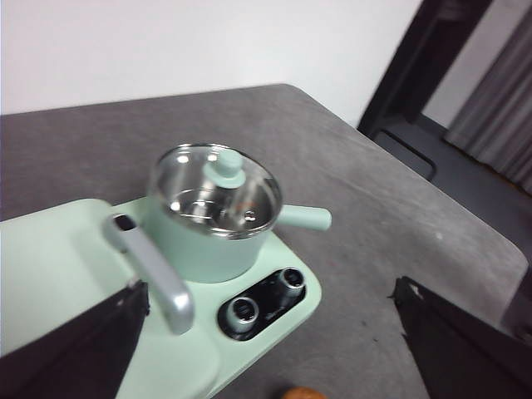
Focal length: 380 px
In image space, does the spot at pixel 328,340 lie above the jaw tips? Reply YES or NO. NO
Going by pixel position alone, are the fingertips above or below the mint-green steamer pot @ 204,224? below
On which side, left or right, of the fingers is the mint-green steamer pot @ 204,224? left
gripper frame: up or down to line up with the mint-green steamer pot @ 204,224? down
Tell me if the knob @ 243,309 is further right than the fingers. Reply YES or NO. NO
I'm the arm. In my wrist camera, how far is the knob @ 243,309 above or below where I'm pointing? 186 mm down
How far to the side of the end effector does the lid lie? 70 mm to the left
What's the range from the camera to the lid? 428 mm
